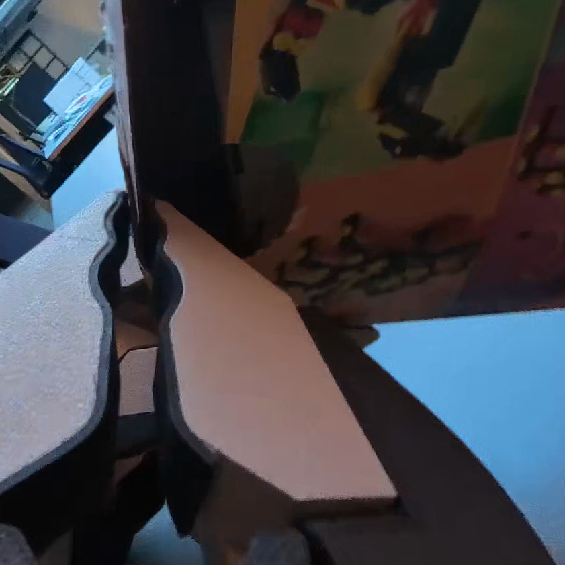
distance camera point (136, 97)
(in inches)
about 4.3 inches
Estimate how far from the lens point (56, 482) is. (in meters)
about 0.064 meters
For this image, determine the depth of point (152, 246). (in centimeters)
about 12.2 centimeters
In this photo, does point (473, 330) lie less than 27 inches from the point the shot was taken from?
yes
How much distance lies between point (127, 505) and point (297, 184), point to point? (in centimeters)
about 23.6 centimeters
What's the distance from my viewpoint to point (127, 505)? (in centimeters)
about 29.6 centimeters
